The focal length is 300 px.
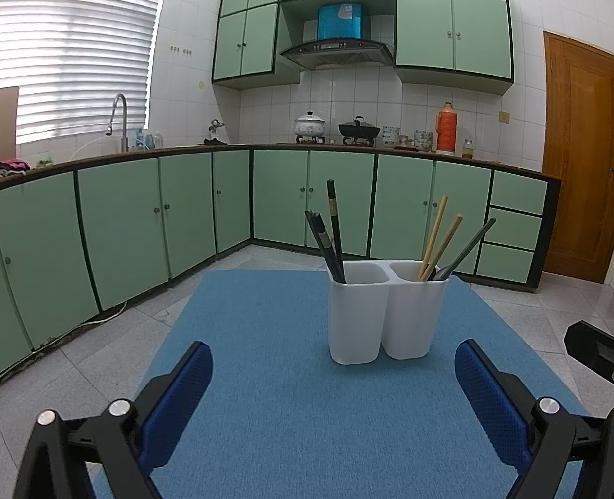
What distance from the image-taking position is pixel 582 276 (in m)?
1.763

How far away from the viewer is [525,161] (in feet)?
5.812

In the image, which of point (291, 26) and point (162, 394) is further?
point (291, 26)

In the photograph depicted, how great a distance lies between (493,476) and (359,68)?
2.562 meters

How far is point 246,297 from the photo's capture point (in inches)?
21.23

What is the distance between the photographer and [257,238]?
2.358 m

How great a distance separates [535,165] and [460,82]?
33.39 inches

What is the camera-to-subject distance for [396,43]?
5.121 ft

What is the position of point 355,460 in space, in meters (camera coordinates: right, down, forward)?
(0.042, 0.201, 0.235)

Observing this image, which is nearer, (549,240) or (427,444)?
(427,444)

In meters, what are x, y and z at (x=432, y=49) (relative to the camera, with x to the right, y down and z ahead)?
(0.753, -1.274, 1.480)

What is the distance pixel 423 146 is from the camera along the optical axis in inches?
67.76

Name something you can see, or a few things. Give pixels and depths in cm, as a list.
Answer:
- white two-compartment holder (387, 309): 35.2 cm
- blue mat (313, 453): 24.5 cm

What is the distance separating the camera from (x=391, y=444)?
25.0 cm

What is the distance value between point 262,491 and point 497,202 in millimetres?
1834

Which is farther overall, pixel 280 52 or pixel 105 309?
pixel 280 52

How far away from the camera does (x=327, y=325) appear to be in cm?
46.1

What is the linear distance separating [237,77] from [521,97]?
7.290 ft
